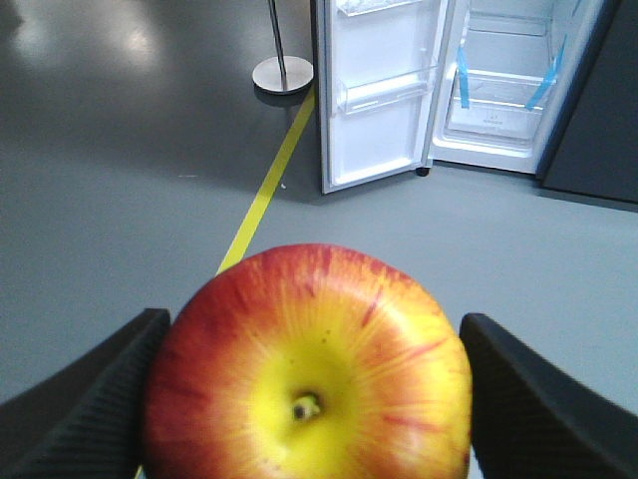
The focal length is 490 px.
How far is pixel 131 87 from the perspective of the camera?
2214mm

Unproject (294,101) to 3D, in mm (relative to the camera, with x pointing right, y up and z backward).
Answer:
(-96, 513, -2073)

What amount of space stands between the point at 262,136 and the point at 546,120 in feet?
3.30

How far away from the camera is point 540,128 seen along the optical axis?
156.8cm

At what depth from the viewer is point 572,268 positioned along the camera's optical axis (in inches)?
56.66

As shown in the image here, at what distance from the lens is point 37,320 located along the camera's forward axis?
4.667 feet

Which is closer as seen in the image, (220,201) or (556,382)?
(556,382)

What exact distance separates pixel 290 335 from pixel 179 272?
1.47 metres

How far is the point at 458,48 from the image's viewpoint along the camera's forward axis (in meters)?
1.48

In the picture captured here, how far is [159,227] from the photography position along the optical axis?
5.377ft

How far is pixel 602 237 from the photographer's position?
1510 millimetres

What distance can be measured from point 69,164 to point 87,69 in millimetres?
693

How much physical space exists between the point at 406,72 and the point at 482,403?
1.37m

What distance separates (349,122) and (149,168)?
0.83m

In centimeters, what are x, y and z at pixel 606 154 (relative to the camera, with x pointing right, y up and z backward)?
(85.7, 20.4, -147.0)

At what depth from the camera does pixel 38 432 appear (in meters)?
0.07

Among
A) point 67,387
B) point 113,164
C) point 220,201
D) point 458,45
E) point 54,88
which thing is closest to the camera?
point 67,387

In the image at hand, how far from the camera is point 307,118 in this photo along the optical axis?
1.99 m

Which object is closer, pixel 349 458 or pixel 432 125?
pixel 349 458

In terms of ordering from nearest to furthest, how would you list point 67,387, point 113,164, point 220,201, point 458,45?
point 67,387
point 458,45
point 220,201
point 113,164

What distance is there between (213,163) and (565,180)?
1211 mm

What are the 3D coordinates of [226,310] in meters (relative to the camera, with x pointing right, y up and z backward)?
(-0.019, -0.018, -0.101)
